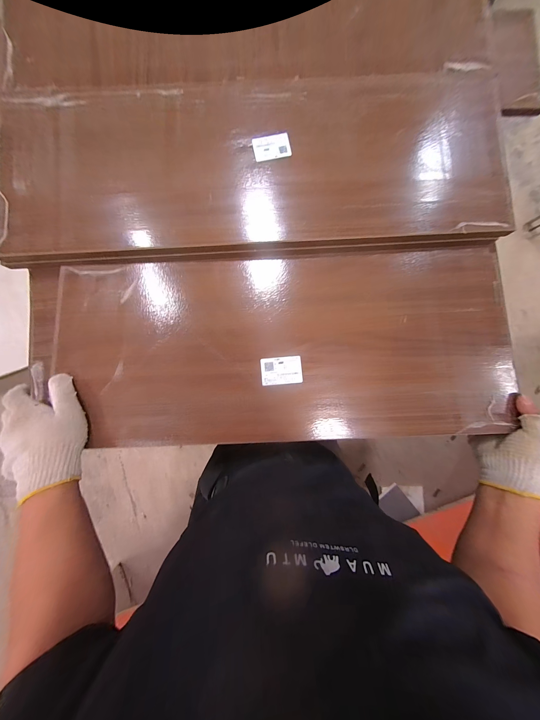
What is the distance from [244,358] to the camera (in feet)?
1.172

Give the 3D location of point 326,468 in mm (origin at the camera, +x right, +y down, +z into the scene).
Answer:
(78, 150, 317)

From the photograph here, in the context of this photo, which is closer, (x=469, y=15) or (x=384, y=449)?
(x=469, y=15)

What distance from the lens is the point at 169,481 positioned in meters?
1.169

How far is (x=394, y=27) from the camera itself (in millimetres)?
389

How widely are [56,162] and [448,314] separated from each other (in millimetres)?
672

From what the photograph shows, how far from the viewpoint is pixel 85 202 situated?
378mm

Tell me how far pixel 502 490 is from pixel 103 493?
1.533 m

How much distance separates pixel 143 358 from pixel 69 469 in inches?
6.45

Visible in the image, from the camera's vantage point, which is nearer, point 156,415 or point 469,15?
point 156,415

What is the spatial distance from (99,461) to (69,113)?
1.326 m

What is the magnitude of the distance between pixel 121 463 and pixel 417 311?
142.6 centimetres

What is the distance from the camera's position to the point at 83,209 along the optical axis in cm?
37.6

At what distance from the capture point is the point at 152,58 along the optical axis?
1.267 ft

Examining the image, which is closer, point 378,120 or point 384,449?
point 378,120

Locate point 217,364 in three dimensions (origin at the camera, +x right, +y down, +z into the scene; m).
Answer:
(-0.080, 0.006, 0.353)

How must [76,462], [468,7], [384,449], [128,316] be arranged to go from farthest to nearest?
[384,449]
[468,7]
[128,316]
[76,462]

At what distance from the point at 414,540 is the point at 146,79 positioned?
2.516 feet

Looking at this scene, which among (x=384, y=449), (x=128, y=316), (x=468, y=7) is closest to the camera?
(x=128, y=316)

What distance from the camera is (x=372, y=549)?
205mm

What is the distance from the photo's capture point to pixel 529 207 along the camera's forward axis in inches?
46.07

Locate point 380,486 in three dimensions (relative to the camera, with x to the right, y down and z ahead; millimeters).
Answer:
(555, 637, 1157)

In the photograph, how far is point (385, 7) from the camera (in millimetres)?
390
